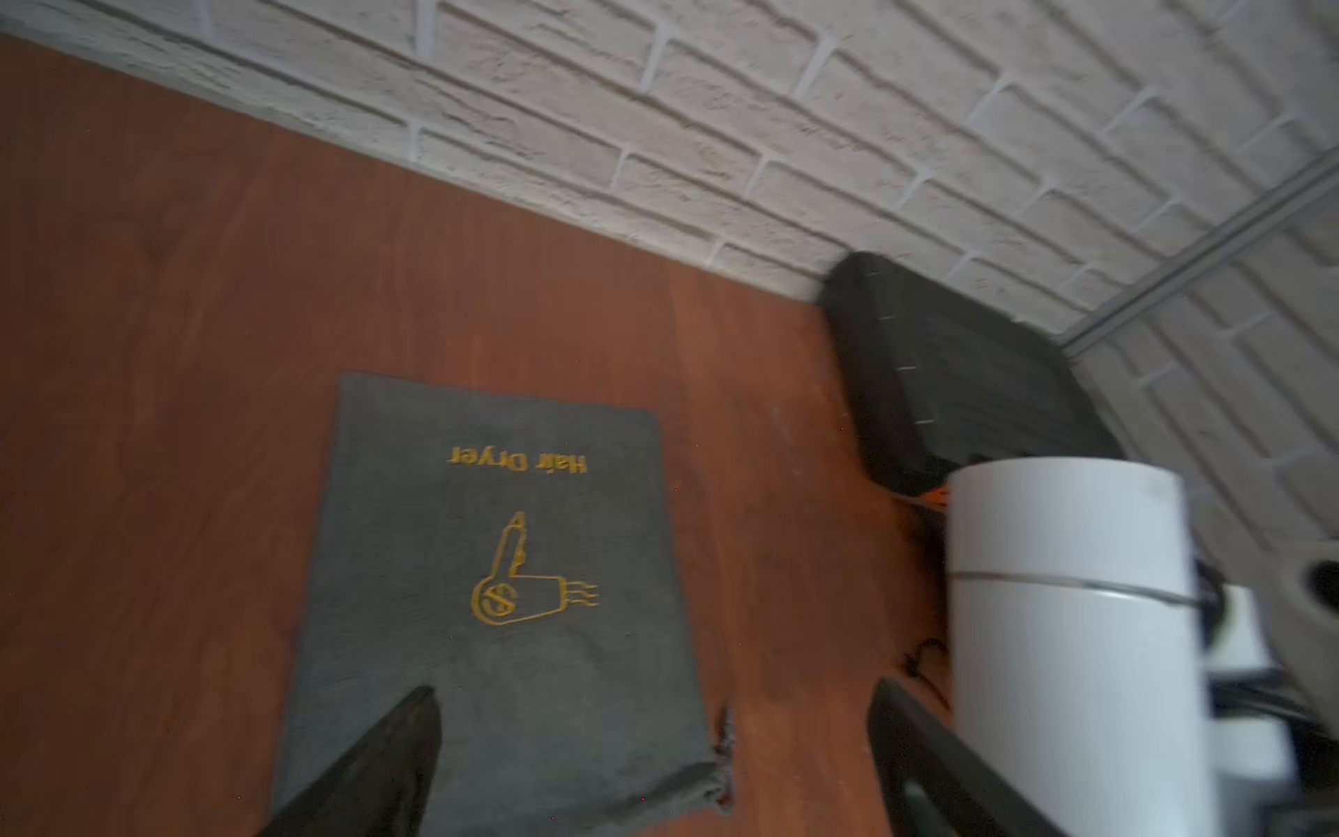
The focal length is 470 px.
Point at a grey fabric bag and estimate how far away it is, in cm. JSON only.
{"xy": [495, 579], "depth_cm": 27.4}
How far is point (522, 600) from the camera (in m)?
0.274
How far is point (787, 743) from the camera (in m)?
0.298
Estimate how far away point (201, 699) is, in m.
0.203
